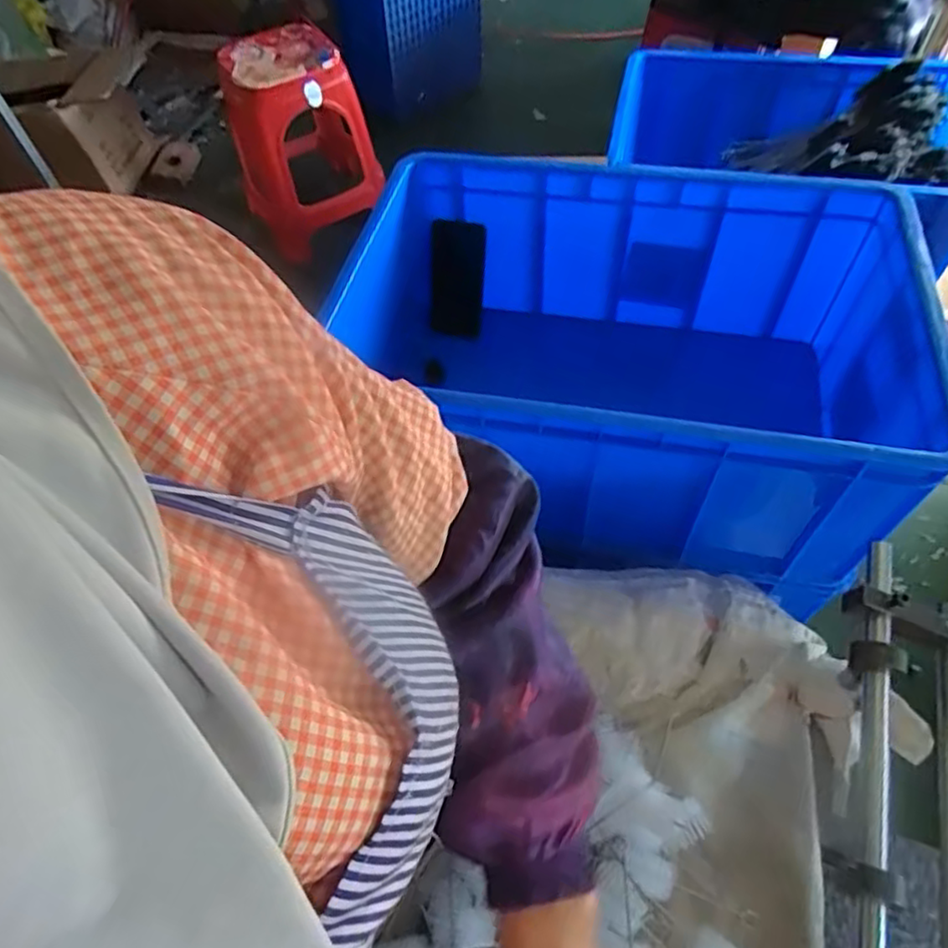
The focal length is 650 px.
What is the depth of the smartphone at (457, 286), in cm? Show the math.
Edge pixels: (458, 219), (453, 337)
True span parallel to the image plane ≈ 17.4 cm
Apparent span = sqrt((458 - 453)^2 + (337 - 219)^2) = 118 px
Distance from the camera = focal length * true span / apparent span = 650 * 17.4 / 118 = 95.8 cm
